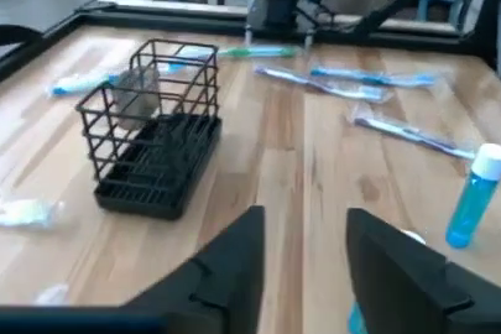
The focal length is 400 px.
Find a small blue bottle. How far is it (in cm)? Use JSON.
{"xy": [494, 156], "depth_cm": 29.5}
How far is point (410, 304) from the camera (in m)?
0.07
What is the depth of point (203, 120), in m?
0.45
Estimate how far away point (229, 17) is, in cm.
75.1
